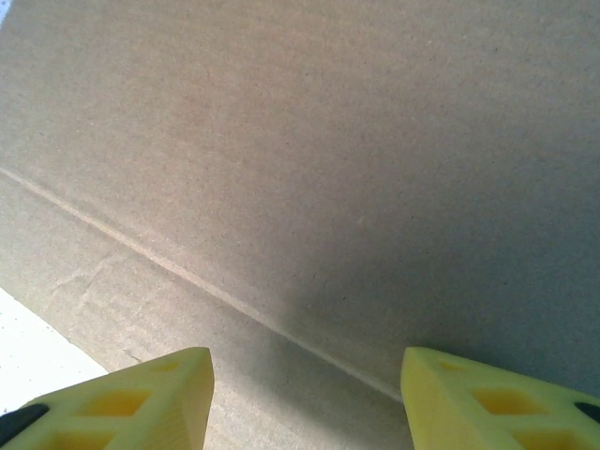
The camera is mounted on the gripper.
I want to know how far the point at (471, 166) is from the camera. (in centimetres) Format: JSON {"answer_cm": 9.1}
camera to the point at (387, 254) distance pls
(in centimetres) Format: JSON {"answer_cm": 9.8}
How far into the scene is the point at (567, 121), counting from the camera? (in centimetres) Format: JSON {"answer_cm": 8.4}
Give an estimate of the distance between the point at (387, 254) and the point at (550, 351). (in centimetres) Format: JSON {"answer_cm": 4.3}
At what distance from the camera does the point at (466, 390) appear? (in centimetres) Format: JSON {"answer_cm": 6.8}
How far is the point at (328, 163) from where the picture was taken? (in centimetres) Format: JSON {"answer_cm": 10.4}
